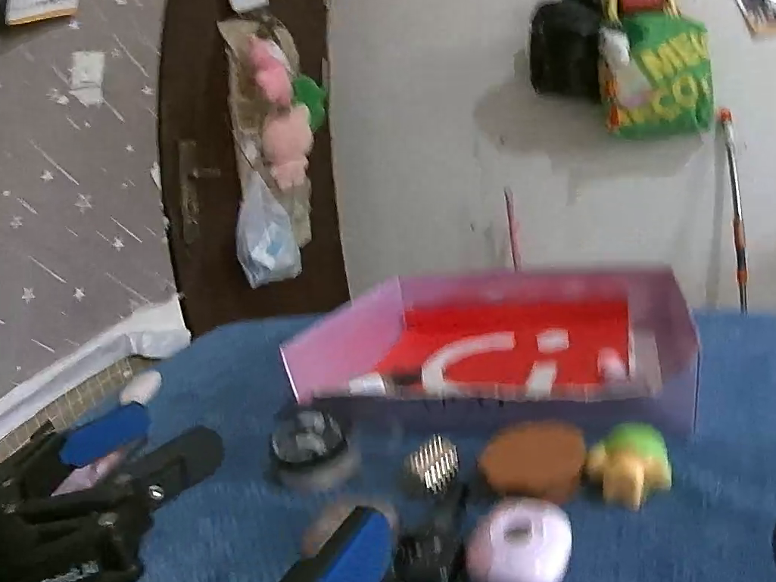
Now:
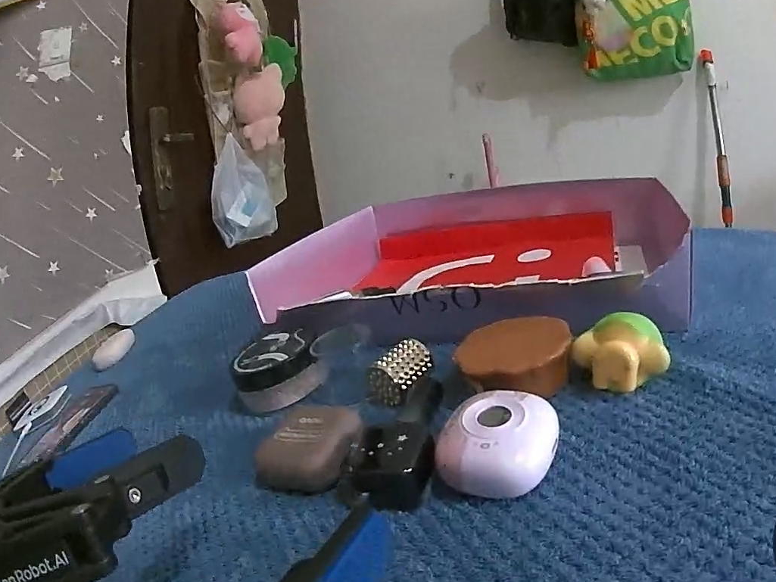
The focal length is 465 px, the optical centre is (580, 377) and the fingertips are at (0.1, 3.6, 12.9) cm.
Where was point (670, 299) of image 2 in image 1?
[676, 410]
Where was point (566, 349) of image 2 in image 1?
[580, 465]
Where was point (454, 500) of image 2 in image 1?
out of view
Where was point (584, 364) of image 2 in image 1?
[595, 479]
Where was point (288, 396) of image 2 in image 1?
[326, 480]
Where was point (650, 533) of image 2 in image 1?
out of view
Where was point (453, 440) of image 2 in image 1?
[482, 551]
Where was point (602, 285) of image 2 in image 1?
[614, 402]
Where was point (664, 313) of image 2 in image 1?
[670, 423]
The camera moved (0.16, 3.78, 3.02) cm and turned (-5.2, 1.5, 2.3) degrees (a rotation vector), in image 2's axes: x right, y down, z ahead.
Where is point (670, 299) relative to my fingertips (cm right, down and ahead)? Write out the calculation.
In image 1: (676, 410)
Lens distortion: small
Corrected for the turn = (676, 410) rotated by (5.2, -1.5, -2.3) degrees = (664, 364)
Parallax in y = 364 − 299 = 65 px
Pixels from centre = 364 − 377 = -13 px
Depth = (focal length × move down − pixels from centre × move ahead) / parallax = (465 × 3.78 − (-13) × 3.02) / 65 = (1757.7 − (-39.26)) / 65 = 1796.96 / 65 = 27.6 cm
Right of the camera ≈ 5.5 cm
Down from the camera ≈ -4.8 cm
From the fingertips = (right, down, depth) − fingertips = (5.5, -4.8, 27.6) − (0.1, 3.6, 12.9) = (5.4, -8.4, 14.7) cm
Between the fingers? no
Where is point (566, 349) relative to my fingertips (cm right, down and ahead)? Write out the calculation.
In image 1: (580, 465)
Lens distortion: small
Corrected for the turn = (580, 465) rotated by (5.2, -1.5, -2.3) degrees = (571, 422)
Parallax in y = 422 − 349 = 73 px
Pixels from centre = 422 − 377 = 45 px
Depth = (focal length × move down − pixels from centre × move ahead) / parallax = (465 × 3.78 − 45 × 3.02) / 73 = (1757.7 − 135.9) / 73 = 1621.8 / 73 = 22.2 cm
Right of the camera = (x − centre x) × depth / focal length = (566 − 580) × 22.2 / 465 = -0.7 cm
Down from the camera = (y − centre y) × depth / focal length = (349 − 377) × 22.2 / 465 = -1.3 cm
From the fingertips = (right, down, depth) − fingertips = (-0.7, -1.3, 22.2) − (0.1, 3.6, 12.9) = (-0.8, -4.9, 9.3) cm
Between the fingers? no
